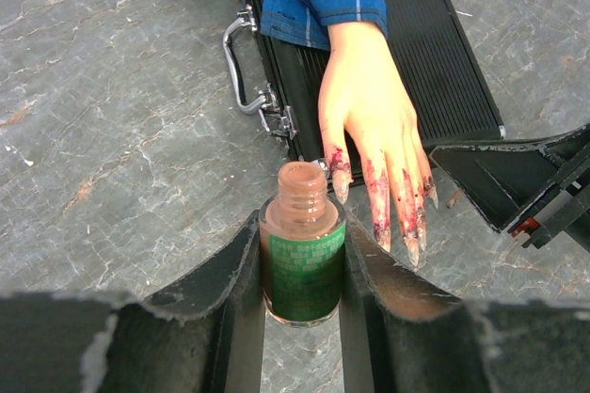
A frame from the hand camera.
Q: From where this photo was taken, how far away is the nail polish bottle in centimeters? Just the number.
A: 10.5
Q: How broad is the nail polish bottle in centimeters? Just the number.
A: 2.3
